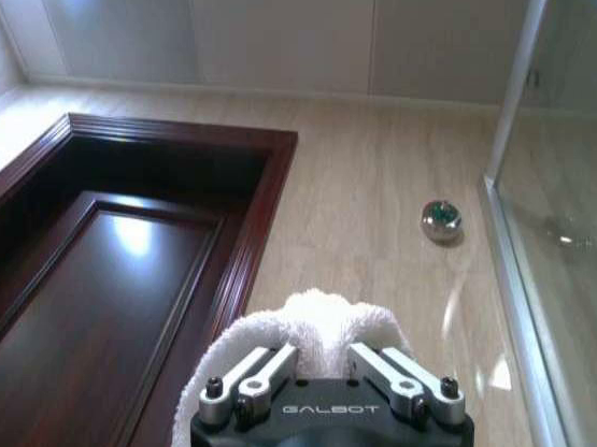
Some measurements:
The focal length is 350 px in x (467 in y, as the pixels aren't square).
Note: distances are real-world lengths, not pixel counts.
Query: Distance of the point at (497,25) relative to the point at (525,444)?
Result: 88.9cm
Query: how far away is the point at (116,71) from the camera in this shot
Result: 144.2cm
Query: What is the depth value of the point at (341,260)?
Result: 79.6cm
